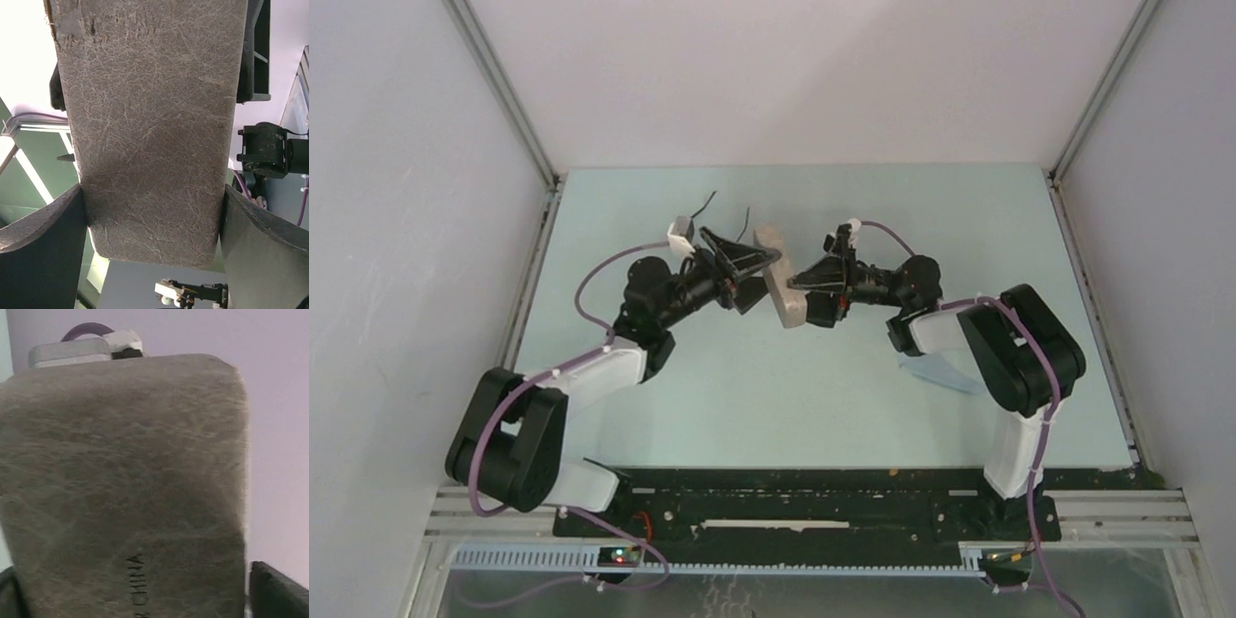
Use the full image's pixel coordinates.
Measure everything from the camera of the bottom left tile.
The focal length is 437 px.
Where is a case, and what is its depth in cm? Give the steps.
Pixel: (118, 507)
Edges: (6, 541), (245, 541)
Apparent size = 245 − 6 = 239 px
Physical size ≈ 6.3 cm
Distance from the camera = focal length × physical size / apparent size = 437 × 6.3 / 239 = 11.5 cm
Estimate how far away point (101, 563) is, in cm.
11.8
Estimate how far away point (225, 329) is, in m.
0.73
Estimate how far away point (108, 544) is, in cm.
11.4
